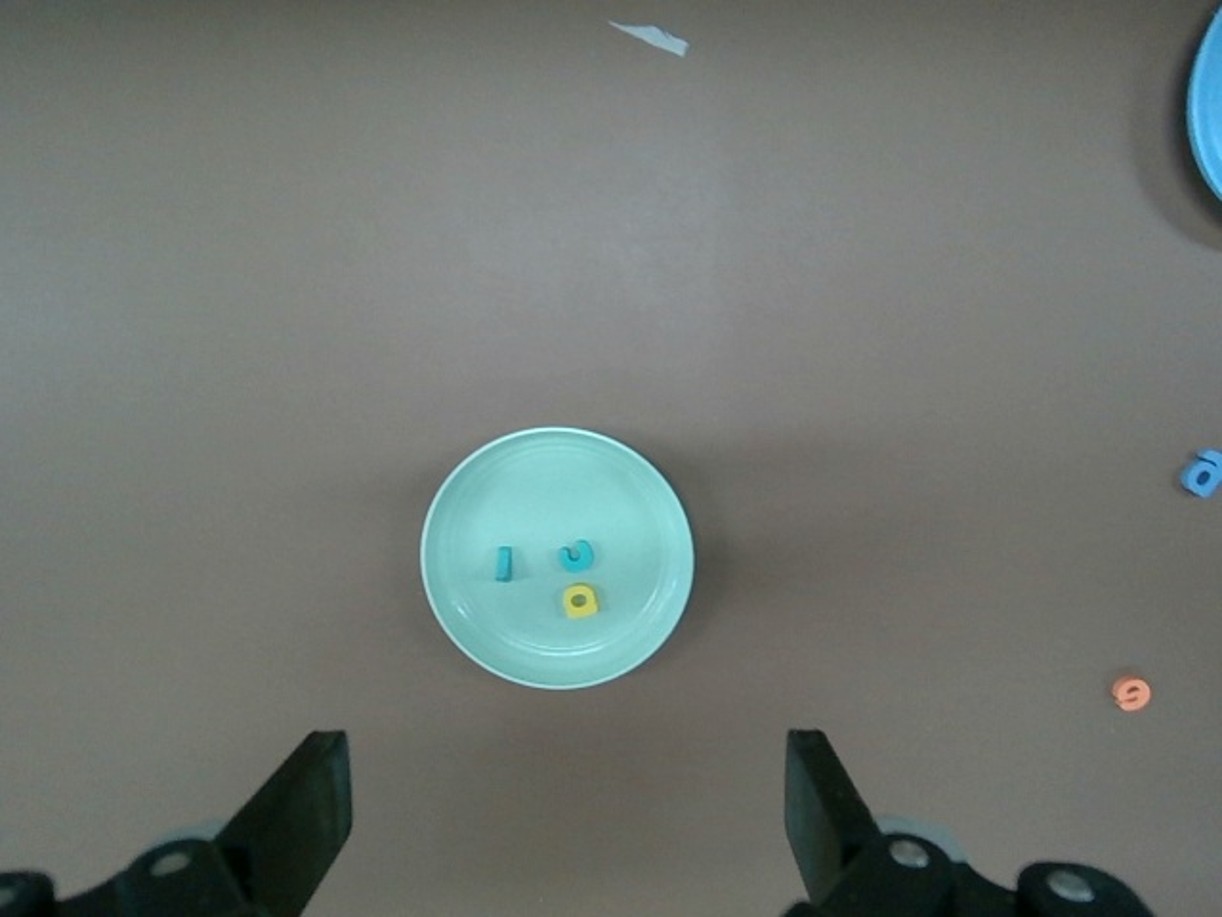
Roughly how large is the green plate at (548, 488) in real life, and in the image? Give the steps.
True size ≈ 19.8 cm
Opposite edges: (421, 558), (694, 558)
Apparent size = 694 − 421 = 273 px
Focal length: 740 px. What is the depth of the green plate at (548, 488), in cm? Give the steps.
Distance = focal length × true size ÷ apparent size = 740 × 19.8 ÷ 273 = 53.7 cm
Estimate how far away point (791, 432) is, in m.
0.55
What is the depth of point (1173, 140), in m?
0.51
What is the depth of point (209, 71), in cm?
50.1
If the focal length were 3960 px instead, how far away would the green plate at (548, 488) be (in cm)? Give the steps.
Distance = focal length × true size ÷ apparent size = 3960 × 19.8 ÷ 273 = 287.2 cm
